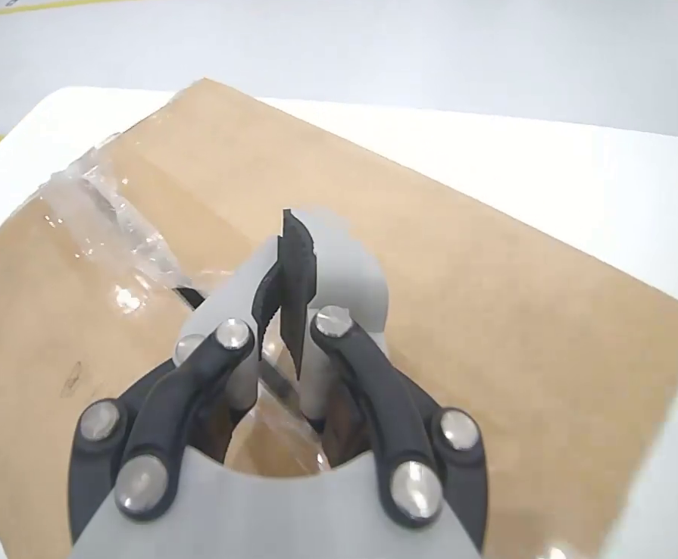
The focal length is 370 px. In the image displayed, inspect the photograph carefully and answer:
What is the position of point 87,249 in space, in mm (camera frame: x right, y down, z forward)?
(-142, -15, 184)

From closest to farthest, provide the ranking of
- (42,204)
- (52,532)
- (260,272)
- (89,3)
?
(260,272) < (52,532) < (42,204) < (89,3)

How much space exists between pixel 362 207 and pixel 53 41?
295.0cm

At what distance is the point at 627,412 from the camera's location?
0.13 metres

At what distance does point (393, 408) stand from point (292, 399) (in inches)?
2.97

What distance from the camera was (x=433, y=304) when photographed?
15.6 cm

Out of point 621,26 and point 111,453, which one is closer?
point 111,453

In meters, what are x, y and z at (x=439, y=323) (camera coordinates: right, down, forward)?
(0.038, 0.018, 0.153)

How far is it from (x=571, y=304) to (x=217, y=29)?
221.3cm

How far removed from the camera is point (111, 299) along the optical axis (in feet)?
0.55

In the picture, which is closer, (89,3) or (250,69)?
(250,69)

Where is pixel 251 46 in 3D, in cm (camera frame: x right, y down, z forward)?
(-43.6, -114.3, 162.6)

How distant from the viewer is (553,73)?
4.432 feet

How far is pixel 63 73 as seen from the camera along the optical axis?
1.72m

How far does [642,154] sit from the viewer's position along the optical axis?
14.84 inches

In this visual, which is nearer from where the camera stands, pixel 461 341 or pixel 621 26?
pixel 461 341

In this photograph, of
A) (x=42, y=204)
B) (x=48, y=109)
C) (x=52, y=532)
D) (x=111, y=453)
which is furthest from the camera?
(x=48, y=109)

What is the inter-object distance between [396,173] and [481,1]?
6.533 feet

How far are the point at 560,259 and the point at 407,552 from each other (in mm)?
140

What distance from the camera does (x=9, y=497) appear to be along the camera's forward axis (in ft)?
0.44

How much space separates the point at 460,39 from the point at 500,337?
1763mm

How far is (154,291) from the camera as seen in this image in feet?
0.55

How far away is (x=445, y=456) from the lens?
0.235 ft
